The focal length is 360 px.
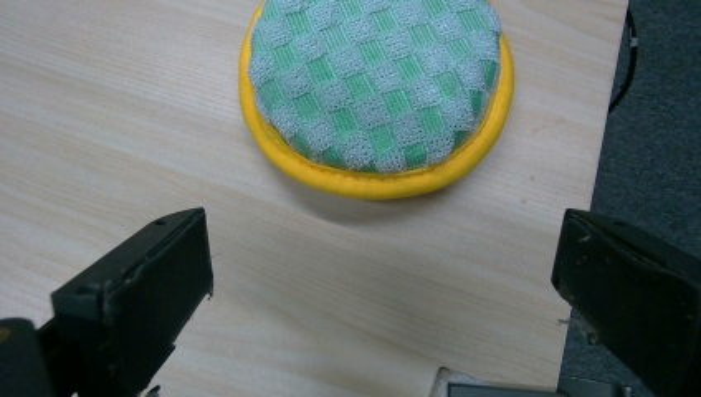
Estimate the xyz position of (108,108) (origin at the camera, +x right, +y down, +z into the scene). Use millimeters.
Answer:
(-118, -44, 174)

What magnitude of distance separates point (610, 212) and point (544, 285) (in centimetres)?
86.0

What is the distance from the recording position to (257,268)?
0.15m

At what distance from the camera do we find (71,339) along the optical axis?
5.7cm

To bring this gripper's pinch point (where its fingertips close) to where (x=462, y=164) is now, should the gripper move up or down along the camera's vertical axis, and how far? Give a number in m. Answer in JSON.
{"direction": "up", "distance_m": 0.020}

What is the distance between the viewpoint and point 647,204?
82.7 cm

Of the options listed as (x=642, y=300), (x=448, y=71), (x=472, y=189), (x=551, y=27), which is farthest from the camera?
(x=551, y=27)

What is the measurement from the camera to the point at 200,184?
0.532 ft

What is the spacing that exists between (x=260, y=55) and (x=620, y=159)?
99.0 centimetres

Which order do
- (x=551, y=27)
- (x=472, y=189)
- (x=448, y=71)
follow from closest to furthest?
1. (x=448, y=71)
2. (x=472, y=189)
3. (x=551, y=27)

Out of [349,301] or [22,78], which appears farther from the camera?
[22,78]

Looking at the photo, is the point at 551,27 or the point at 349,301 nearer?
the point at 349,301

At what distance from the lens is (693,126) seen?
0.87 m

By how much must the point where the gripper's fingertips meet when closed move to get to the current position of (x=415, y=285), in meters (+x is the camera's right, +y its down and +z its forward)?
(0.018, 0.029, 0.036)

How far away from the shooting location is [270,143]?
150 millimetres

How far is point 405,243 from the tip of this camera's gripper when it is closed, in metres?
0.04

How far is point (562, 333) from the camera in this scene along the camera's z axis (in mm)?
142

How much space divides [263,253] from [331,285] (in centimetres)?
3.2

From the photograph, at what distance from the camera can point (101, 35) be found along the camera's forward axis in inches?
7.26

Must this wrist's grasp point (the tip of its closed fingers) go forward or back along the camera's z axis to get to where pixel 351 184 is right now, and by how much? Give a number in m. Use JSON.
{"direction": "forward", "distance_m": 0.028}

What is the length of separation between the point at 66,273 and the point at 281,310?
95 millimetres

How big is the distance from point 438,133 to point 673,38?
120.8 cm

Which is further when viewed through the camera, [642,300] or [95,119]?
[95,119]

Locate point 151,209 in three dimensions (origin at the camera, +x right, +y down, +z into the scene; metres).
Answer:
(-0.089, 0.005, 0.160)

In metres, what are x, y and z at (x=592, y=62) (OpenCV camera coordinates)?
(0.118, -0.066, 0.173)

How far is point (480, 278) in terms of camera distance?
0.15 m

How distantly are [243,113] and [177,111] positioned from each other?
0.04m
